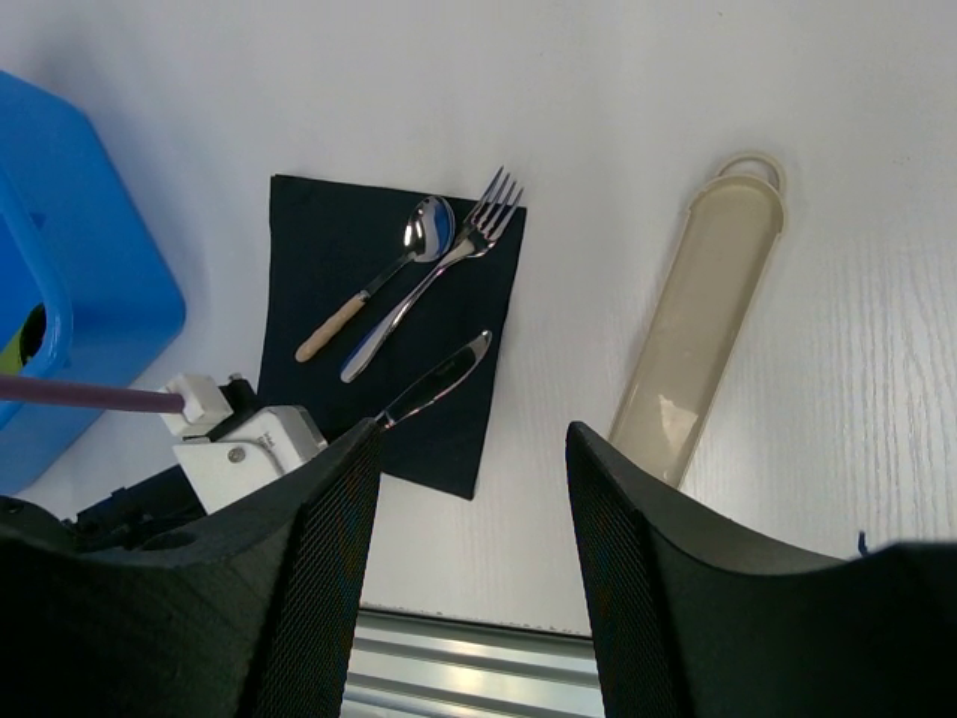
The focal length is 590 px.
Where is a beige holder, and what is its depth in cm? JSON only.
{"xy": [736, 216], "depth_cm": 31.4}
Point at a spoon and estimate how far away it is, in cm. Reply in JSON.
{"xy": [429, 231], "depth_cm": 37.4}
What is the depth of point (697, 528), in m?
0.080
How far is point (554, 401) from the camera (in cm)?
37.0
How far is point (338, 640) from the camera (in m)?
0.105
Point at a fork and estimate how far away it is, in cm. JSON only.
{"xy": [494, 210], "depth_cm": 37.5}
